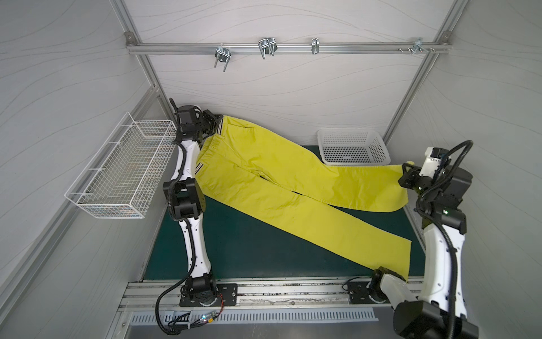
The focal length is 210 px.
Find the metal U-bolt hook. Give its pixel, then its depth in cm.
(223, 54), 80.2 cm
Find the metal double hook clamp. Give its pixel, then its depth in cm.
(267, 45), 78.2 cm
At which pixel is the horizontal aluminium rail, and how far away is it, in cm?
(131, 48), 78.7 cm
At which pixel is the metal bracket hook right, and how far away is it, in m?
(418, 46), 0.777 m
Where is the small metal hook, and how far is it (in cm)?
(315, 45), 80.3 cm
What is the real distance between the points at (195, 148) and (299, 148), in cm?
52.4
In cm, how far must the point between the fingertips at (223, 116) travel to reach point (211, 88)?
15.7
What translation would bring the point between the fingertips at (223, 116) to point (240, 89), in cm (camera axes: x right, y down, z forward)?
7.7, -13.4, 3.2
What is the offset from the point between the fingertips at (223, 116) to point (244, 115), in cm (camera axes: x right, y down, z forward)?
7.6, -3.9, 15.4
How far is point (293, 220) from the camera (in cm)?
94.2
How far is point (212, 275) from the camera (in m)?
0.682
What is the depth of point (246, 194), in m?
1.028
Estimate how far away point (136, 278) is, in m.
0.829
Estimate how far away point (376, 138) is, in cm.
116.4
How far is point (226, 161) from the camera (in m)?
1.070
